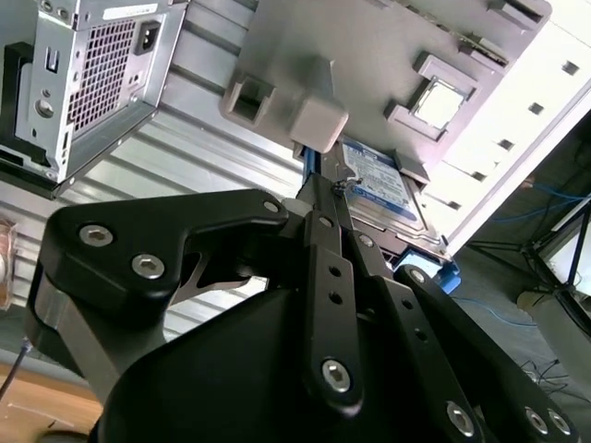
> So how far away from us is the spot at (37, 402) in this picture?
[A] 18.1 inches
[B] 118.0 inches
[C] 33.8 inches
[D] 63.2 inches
[C]
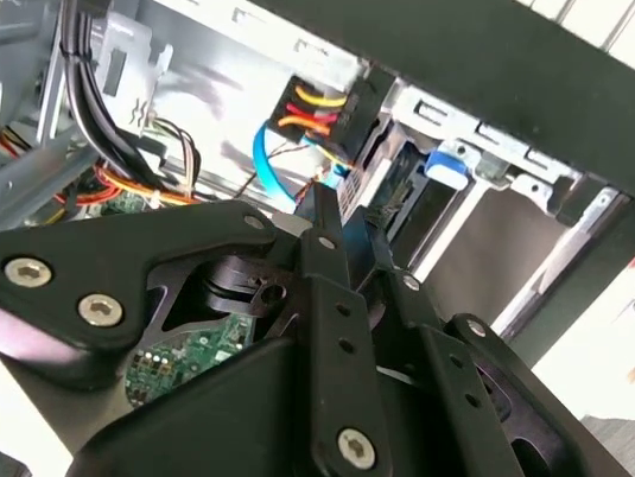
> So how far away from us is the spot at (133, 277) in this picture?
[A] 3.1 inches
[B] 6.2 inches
[A]
